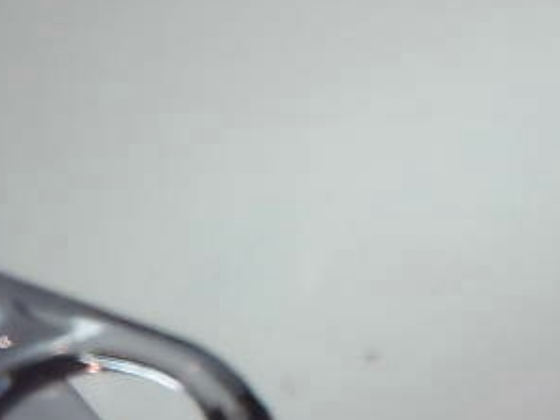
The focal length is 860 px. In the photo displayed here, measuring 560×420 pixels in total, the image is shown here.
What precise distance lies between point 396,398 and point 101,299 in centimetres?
8.2

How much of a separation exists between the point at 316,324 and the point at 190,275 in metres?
0.037

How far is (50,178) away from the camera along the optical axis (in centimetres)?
25.6

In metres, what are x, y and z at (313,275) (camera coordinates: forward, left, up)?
(0.239, -0.009, -0.018)

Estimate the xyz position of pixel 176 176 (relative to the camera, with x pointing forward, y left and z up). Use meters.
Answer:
(0.256, 0.030, 0.010)

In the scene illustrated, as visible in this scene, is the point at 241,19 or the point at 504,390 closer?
the point at 504,390

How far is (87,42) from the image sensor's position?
280 millimetres

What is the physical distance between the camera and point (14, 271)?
243 mm

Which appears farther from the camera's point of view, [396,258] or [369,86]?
[369,86]

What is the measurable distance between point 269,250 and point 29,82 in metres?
0.095

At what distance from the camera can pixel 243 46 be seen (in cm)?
27.9

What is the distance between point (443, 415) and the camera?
22.0 cm

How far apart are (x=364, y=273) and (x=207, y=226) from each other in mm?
46

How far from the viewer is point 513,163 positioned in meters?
0.255

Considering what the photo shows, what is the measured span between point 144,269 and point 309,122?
0.218 ft

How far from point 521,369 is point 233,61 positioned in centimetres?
12.9

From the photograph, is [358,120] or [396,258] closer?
[396,258]

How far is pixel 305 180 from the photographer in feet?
0.832

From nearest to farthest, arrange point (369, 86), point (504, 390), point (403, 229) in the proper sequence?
point (504, 390) < point (403, 229) < point (369, 86)

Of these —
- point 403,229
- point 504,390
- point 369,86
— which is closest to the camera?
point 504,390

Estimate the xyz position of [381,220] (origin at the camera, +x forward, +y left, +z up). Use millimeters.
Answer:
(247, -29, -3)

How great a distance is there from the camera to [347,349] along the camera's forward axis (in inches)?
9.01

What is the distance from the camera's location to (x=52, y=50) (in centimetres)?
27.9
